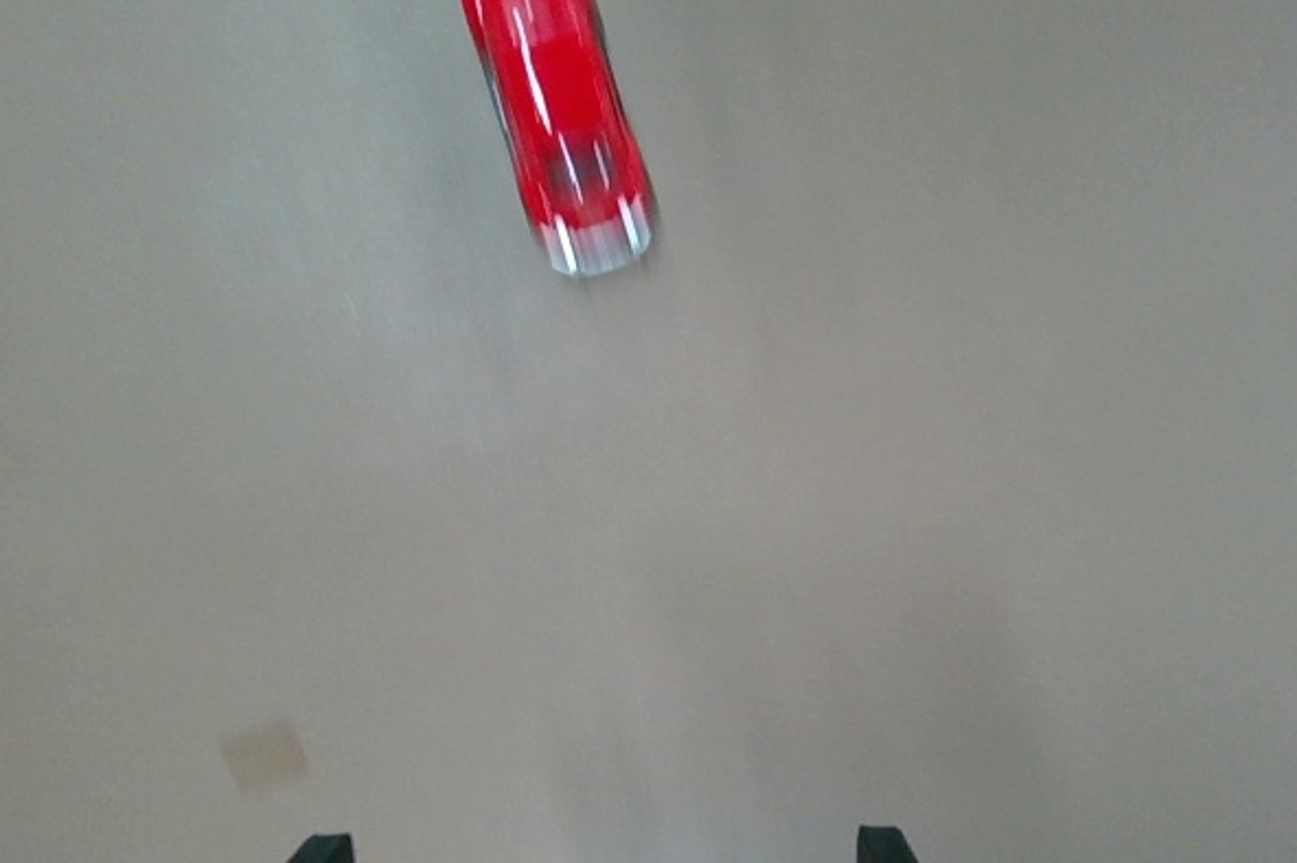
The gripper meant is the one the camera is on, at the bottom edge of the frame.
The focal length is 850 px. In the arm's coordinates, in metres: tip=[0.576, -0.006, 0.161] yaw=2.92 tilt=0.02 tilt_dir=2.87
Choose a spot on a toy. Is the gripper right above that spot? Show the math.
Toy: pixel (559, 136)
Going straight down, the gripper lands at: (630, 648)
Gap right in the image: about -0.021 m
Gap up in the image: about 0.187 m
Image right, in the arm's axes = (cos(yaw), sin(yaw)) = (cos(2.92), sin(2.92)) = (-0.976, 0.220)
Image up, in the arm's axes = (-sin(yaw), cos(yaw)) = (-0.220, -0.976)
Move = gap right * image right + gap up * image up = -0.021 * (-0.976, 0.220) + 0.187 * (-0.220, -0.976) = (-0.021, -0.187) m
Goal = tip + move = (0.576, -0.006) + (-0.021, -0.187) = (0.555, -0.193) m
Length of the move = sqrt((-0.021)^2 + (-0.187)^2) = 0.188 m
Lined up (within 0.02 m)? 0.188 >= 0.02, so no
